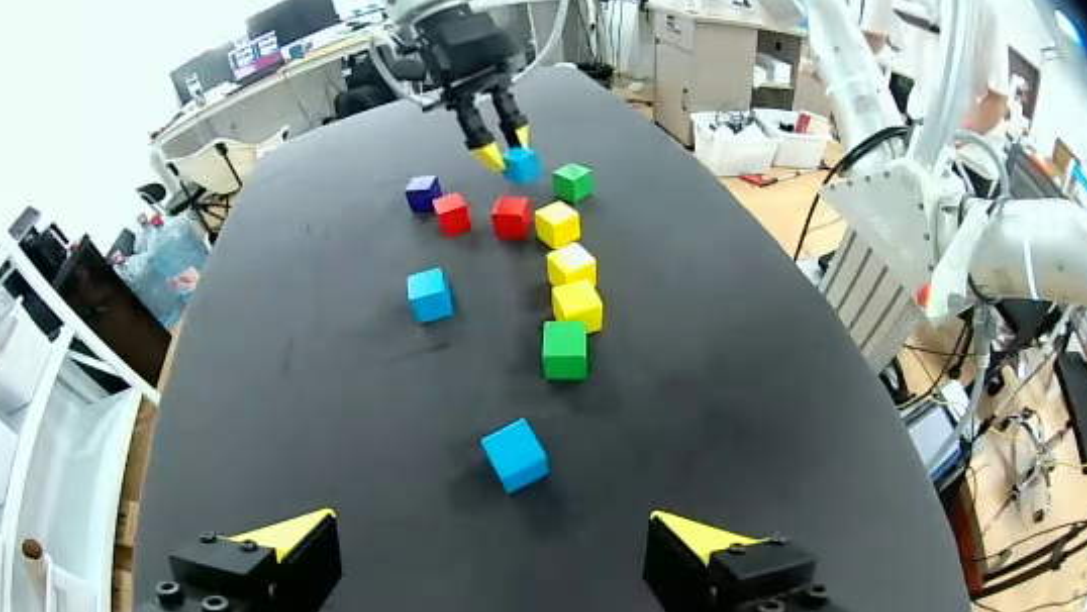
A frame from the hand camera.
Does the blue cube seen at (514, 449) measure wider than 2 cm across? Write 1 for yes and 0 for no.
1
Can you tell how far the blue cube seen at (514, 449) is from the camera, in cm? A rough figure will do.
~25 cm
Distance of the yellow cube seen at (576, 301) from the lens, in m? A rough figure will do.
~0.31 m
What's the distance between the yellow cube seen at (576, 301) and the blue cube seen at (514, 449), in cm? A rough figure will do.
~12 cm
